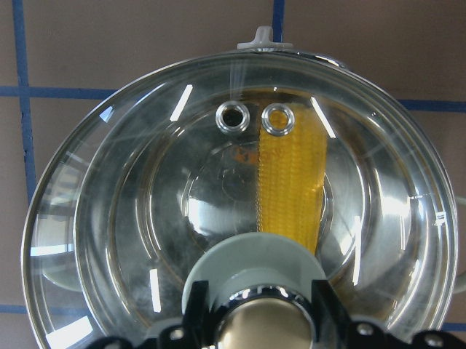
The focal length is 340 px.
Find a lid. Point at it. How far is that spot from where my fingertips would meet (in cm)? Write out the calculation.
Where the fingertips would meet: at (260, 298), depth ≈ 16.0 cm
Lid: at (219, 147), depth ≈ 27.0 cm
Ahead = object depth − fingertip depth = 27.0 − 16.0 = 11.0 cm
Right of the fingertips ≈ -2.5 cm
Down from the fingertips ≈ -8.0 cm
Total distance = √(ahead² + right² + down²) = √(11.0² + (-2.5)² + (-8.0)²) = 13.8 cm
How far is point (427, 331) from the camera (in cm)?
10.5
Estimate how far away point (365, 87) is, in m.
0.193
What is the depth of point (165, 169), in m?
0.262
